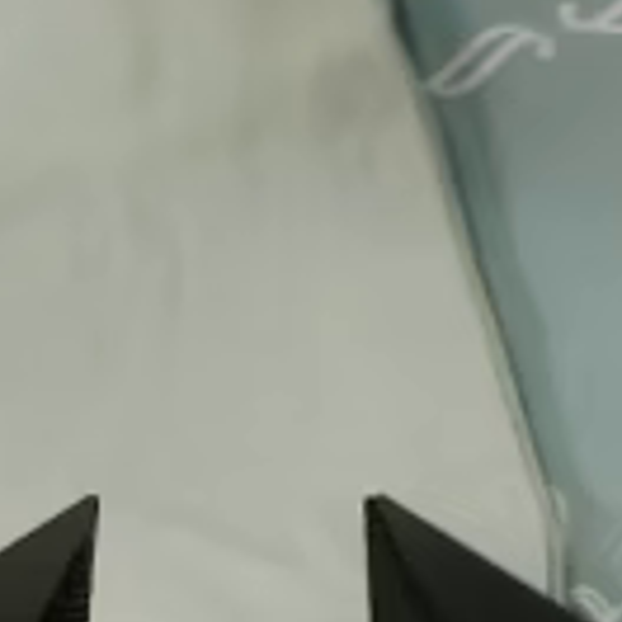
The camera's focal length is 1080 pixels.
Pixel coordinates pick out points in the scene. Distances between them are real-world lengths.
Question: The spot at <440, 219> is how far from the spot at <605, 228>? No need to be exact.
Answer: The distance is about 0.04 metres.

Question: What's the z-distance of the spot at <440, 219> from the camera? No need to be exact.
Answer: It's 0.24 metres away.

Question: what depth is the spot at <285, 35> at
No need to be exact.
Answer: 0.25 metres from the camera.

Question: Work out how far the spot at <553, 252> is from the spot at <299, 605>. No need to be exact.
Answer: Looks like 0.14 metres.

Question: From the camera, how far is the spot at <351, 384>? No need to be exact.
Answer: Depth: 0.27 metres.

Question: What's the distance from my viewpoint to the spot at <553, 252>? No need to be exact.
Answer: Maybe 0.23 metres.

Question: Verify: the spot at <605, 228> has smaller depth from the camera than the spot at <294, 581>. Yes or no?
Answer: yes

Question: Estimate the distance that separates the spot at <351, 384> and the spot at <294, 581>. No need to be exact.
Answer: Best guess: 0.07 metres.

